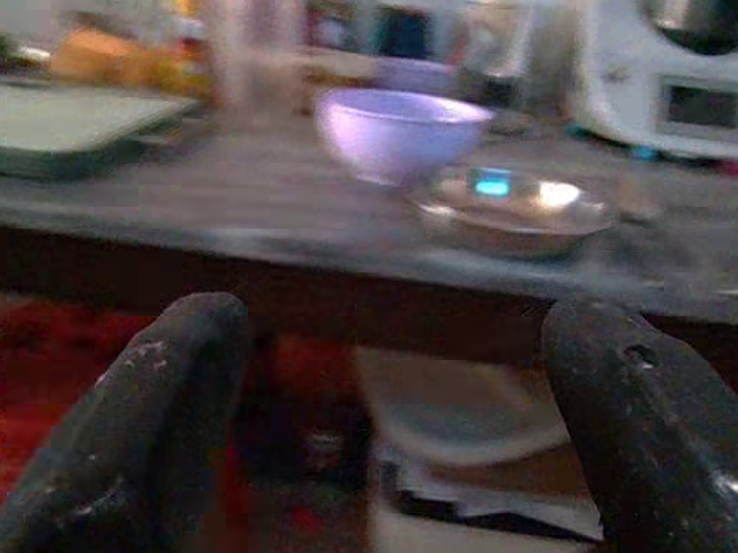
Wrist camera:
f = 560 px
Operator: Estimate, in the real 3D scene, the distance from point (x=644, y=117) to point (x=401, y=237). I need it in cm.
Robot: 47.9 cm
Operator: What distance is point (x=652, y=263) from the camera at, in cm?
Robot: 37.1 cm
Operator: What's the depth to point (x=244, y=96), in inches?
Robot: 24.6 in
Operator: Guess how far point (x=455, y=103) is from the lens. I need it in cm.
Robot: 51.1 cm
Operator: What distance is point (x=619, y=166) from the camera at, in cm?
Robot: 62.2 cm
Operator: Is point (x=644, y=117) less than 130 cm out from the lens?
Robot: Yes
